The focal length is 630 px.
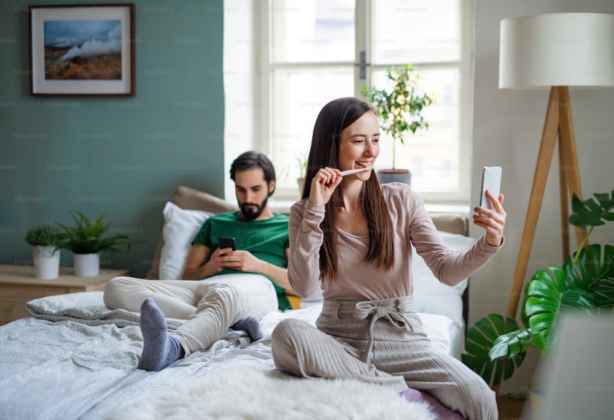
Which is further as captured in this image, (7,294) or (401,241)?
(7,294)

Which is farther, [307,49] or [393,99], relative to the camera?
[307,49]

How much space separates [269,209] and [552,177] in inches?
54.2

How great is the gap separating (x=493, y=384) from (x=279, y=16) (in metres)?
2.25

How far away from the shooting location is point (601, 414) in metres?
0.60

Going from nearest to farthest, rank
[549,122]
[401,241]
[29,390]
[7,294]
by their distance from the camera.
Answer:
[29,390] → [401,241] → [549,122] → [7,294]

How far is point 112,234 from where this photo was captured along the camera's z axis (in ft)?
11.6

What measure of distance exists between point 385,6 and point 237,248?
157cm

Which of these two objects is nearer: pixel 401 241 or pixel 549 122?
pixel 401 241

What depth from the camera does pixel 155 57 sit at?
11.2 ft

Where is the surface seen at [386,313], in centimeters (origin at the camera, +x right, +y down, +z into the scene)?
(22, 29, 174)

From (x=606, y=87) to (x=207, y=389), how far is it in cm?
201

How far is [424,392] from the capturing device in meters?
1.63

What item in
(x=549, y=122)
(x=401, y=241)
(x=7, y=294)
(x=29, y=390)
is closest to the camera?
(x=29, y=390)

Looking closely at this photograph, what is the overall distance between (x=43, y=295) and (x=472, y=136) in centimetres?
223

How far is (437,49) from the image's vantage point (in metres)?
3.34

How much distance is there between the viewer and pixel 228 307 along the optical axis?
218 centimetres

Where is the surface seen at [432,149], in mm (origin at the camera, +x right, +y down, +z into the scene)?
(676, -327, 3381)

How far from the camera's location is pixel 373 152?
183cm

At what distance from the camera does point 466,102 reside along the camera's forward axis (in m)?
3.30

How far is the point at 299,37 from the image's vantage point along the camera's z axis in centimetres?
352

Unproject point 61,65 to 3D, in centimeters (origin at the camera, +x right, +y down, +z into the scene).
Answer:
(-135, -79, 346)

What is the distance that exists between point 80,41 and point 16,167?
0.83 meters
